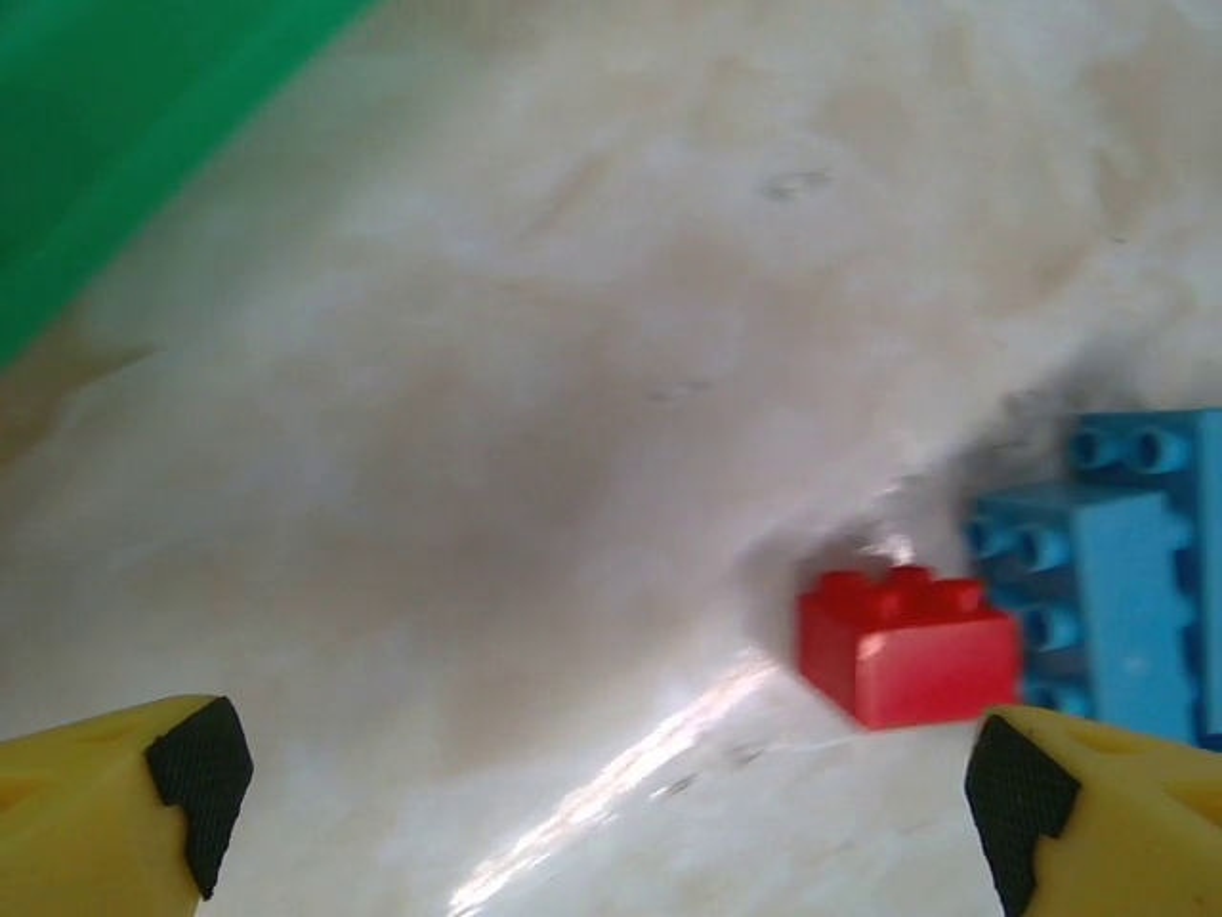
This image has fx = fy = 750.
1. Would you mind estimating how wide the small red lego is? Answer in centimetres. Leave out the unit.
4.4
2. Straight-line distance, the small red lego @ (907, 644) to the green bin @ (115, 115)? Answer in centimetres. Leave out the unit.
15.5
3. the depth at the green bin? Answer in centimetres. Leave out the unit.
10.9
